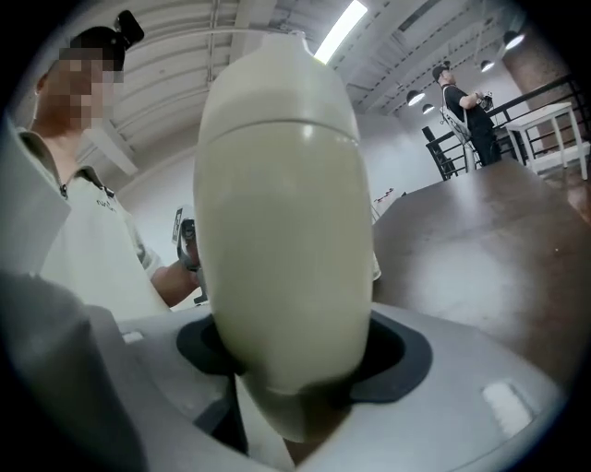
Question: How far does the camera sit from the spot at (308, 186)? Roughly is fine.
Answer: 6 centimetres.

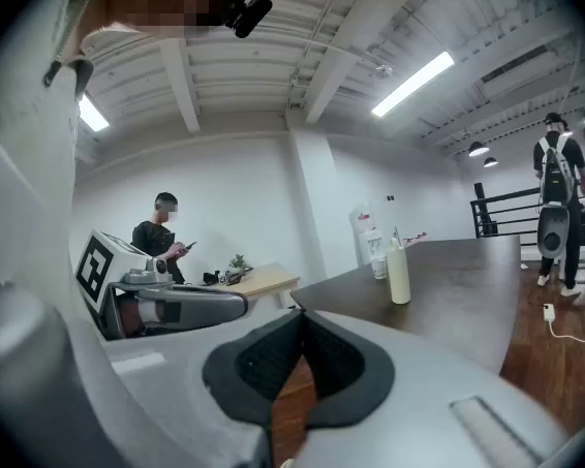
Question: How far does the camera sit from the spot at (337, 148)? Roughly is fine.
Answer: 235 centimetres.

